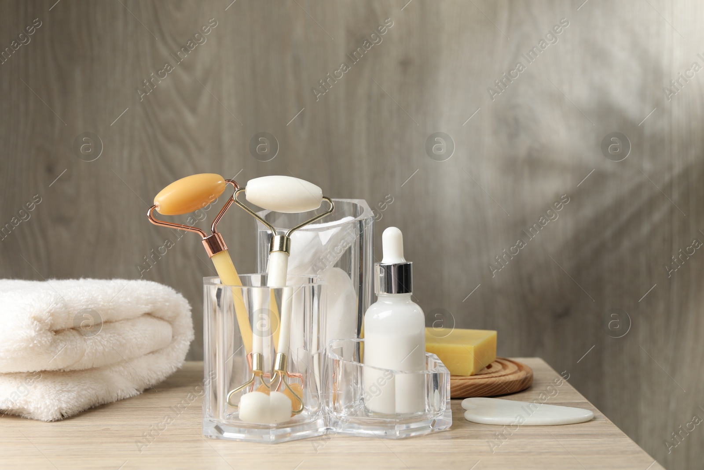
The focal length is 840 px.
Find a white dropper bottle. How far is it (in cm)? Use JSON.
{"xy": [394, 335], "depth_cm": 44.0}
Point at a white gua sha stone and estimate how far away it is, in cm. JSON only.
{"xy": [521, 413], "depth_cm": 47.3}
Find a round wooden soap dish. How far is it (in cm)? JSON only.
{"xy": [493, 380], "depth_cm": 53.0}
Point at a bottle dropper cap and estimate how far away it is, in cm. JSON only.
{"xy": [393, 265], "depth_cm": 44.2}
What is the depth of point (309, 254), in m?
0.477
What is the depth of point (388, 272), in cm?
44.3
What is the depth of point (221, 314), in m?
0.429
